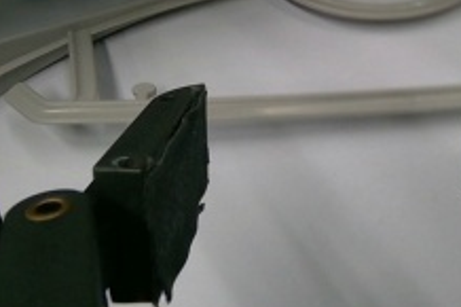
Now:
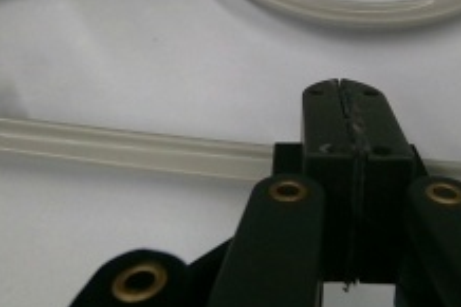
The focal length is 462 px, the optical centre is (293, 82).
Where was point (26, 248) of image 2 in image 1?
hidden
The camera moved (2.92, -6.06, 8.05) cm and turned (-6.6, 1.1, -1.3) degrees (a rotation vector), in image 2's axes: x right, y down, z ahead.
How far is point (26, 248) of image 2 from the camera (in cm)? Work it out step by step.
In image 1: hidden, so can't triangulate
Depth by eye ≈ 13.1 cm
